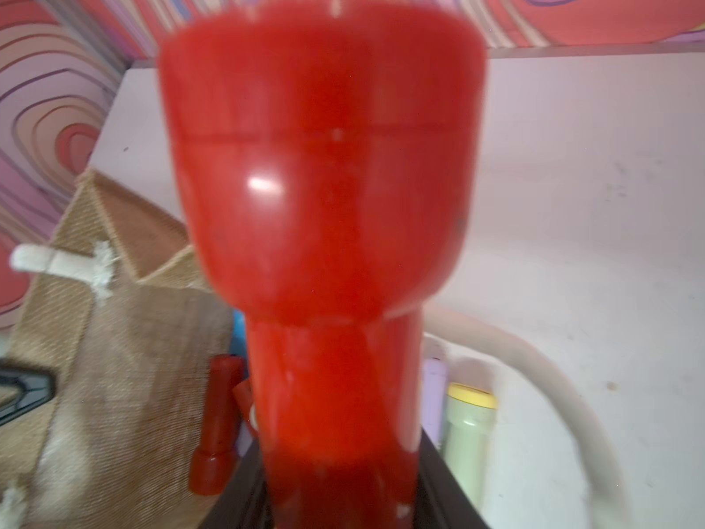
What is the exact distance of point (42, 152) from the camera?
0.506 m

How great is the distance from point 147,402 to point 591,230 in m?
0.475

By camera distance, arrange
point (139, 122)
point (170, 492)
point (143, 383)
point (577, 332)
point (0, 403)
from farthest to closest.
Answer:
point (139, 122) > point (577, 332) > point (170, 492) > point (143, 383) > point (0, 403)

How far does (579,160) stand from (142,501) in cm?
55.9

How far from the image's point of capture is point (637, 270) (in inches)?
12.87

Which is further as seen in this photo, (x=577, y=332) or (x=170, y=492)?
(x=577, y=332)

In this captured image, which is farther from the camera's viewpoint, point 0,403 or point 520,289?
point 520,289

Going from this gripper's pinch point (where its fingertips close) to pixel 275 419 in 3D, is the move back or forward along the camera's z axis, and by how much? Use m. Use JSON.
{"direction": "back", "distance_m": 0.033}

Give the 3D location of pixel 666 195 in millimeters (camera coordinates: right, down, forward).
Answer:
(350, -72, 343)

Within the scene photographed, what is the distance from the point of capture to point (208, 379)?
0.317 metres

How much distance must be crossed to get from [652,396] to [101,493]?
18.76 inches

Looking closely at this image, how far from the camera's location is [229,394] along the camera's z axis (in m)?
0.310

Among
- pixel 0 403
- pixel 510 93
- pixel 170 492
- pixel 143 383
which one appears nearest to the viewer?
pixel 0 403

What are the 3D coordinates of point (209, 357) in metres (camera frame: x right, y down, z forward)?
(-0.159, 0.096, 0.322)

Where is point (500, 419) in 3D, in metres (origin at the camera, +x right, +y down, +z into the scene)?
(0.151, 0.149, 0.310)

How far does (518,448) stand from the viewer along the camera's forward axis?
301 mm

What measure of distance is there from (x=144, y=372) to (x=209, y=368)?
87 mm

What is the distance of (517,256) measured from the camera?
13.81 inches

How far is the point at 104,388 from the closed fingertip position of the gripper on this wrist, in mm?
212

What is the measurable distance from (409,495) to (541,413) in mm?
307

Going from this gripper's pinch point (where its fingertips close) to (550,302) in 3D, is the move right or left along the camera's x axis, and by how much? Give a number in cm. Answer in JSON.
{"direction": "right", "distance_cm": 21.8}

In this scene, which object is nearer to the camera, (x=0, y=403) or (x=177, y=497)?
(x=0, y=403)

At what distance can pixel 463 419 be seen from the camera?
0.279 metres

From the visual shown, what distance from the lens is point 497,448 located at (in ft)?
0.996

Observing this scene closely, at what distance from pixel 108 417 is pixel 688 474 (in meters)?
0.488

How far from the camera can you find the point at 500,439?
30.5 centimetres

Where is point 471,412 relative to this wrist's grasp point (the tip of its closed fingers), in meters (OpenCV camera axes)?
(0.112, 0.077, 0.182)
